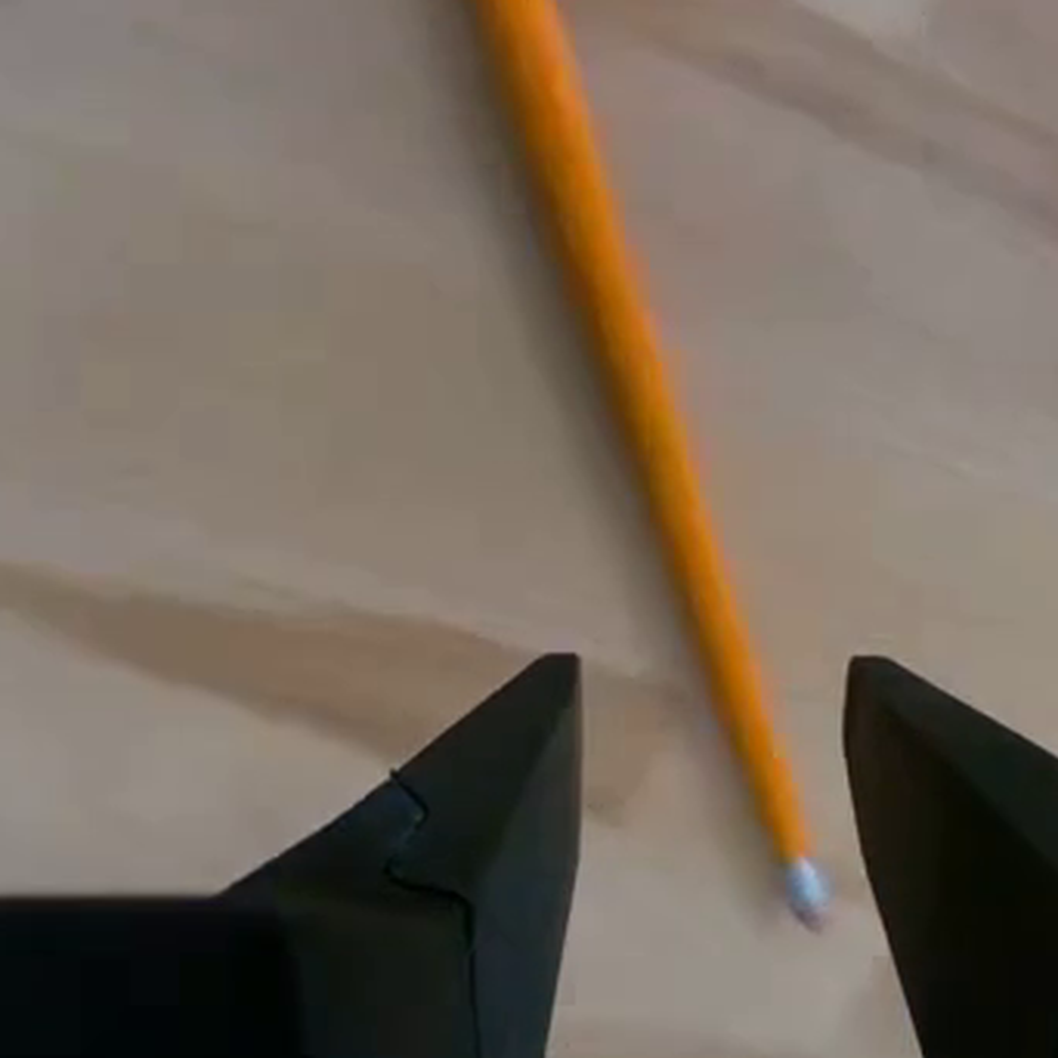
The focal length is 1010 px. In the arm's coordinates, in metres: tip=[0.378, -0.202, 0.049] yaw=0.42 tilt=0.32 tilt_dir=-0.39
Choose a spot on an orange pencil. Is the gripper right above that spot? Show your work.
Orange pencil: at (632, 400)
Going straight down, the gripper lands at: (632, 496)
Error right in the image ≈ -0.001 m
Error up in the image ≈ 0.016 m
Image right, in the arm's axes = (cos(yaw), sin(yaw)) = (cos(0.42), sin(0.42)) = (0.913, 0.408)
Image up, in the arm's axes = (-sin(yaw), cos(yaw)) = (-0.408, 0.913)
Move = error right * image right + error up * image up = -0.001 * (0.913, 0.408) + 0.016 * (-0.408, 0.913) = (-0.007, 0.014) m
Goal = tip + move = (0.378, -0.202) + (-0.007, 0.014) = (0.371, -0.188) m
Length of the move = sqrt((-0.007)^2 + 0.014^2) = 0.016 m
Lined up (within 0.02 m)? 0.016 < 0.02, so yes
